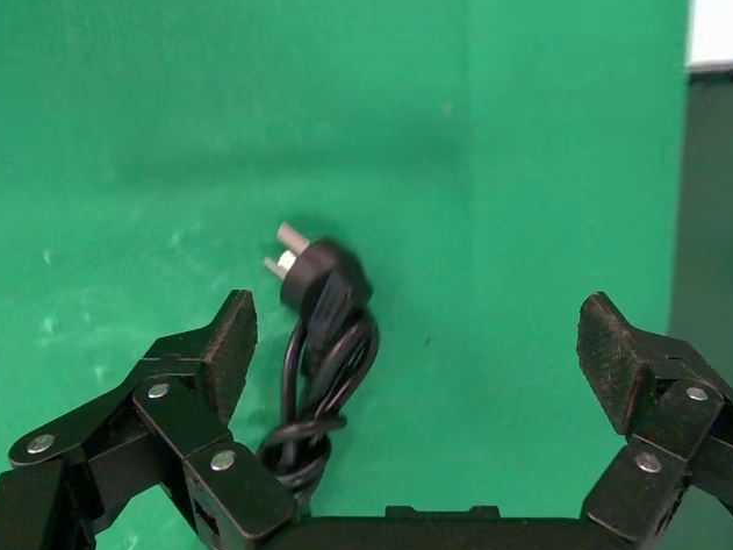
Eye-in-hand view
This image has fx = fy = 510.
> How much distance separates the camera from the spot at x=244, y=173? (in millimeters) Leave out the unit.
224
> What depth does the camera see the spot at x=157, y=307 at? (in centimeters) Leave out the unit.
23.2
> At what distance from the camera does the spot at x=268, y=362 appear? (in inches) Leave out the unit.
9.6
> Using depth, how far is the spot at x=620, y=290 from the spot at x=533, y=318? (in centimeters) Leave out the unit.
4.8
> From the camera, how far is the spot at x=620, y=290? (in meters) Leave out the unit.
0.255
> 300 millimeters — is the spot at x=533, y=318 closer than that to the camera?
Yes
